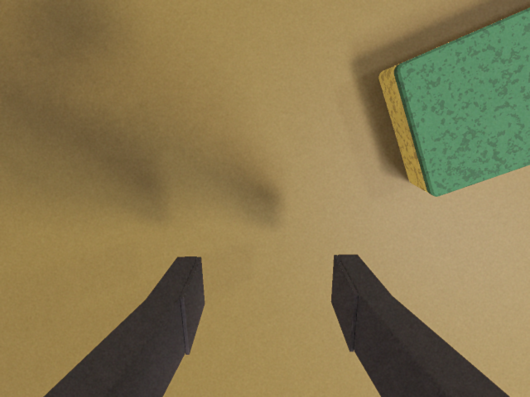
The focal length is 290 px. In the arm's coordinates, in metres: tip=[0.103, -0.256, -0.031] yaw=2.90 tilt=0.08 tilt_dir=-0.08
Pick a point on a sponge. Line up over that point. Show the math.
Sponge: at (464, 107)
Where the gripper would land: (273, 225)
Error right in the image: about 0.084 m
Error up in the image: about 0.068 m
Image right, in the arm's axes = (cos(yaw), sin(yaw)) = (cos(2.90), sin(2.90)) = (-0.971, 0.239)
Image up, in the arm's axes = (-sin(yaw), cos(yaw)) = (-0.239, -0.971)
Move = error right * image right + error up * image up = 0.084 * (-0.971, 0.239) + 0.068 * (-0.239, -0.971) = (-0.098, -0.046) m
Target = tip + move = (0.103, -0.256) + (-0.098, -0.046) = (0.005, -0.302) m
Distance to move = sqrt((-0.098)^2 + (-0.046)^2) = 0.108 m
Lined up already (within 0.02 m)? 0.108 >= 0.02, so no
